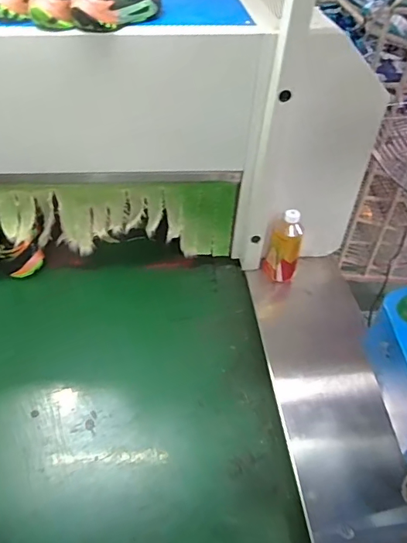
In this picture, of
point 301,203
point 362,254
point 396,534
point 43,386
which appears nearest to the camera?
point 396,534

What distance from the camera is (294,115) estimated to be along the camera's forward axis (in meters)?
0.879

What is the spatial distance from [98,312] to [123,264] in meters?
0.158

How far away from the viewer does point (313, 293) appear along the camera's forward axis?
1102 mm

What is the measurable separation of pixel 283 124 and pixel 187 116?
0.188 metres

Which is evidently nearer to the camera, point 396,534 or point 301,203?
point 396,534

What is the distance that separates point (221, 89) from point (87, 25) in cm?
27.4

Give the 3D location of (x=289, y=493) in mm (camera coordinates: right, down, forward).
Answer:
(136, 360, 817)

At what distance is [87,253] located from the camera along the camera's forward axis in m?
1.066

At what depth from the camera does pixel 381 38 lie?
4.110 ft

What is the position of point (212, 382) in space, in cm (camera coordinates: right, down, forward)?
(1.5, 21.9, 96.3)

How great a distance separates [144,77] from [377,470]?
811 millimetres

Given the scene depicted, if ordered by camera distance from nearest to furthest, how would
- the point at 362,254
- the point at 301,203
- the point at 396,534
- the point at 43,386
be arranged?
the point at 396,534 → the point at 43,386 → the point at 301,203 → the point at 362,254

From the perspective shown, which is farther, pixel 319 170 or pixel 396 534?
pixel 319 170

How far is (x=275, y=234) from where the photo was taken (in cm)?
102.7

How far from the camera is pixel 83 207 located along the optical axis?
3.278 ft

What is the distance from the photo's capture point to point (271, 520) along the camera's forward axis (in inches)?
31.52

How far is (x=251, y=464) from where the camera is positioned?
33.27 inches

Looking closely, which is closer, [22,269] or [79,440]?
[79,440]

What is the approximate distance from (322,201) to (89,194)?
1.736 feet

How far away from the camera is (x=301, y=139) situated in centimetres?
94.2

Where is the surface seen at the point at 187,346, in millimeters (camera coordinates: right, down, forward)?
(-37, 158, 1018)

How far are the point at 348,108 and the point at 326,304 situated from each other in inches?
17.41
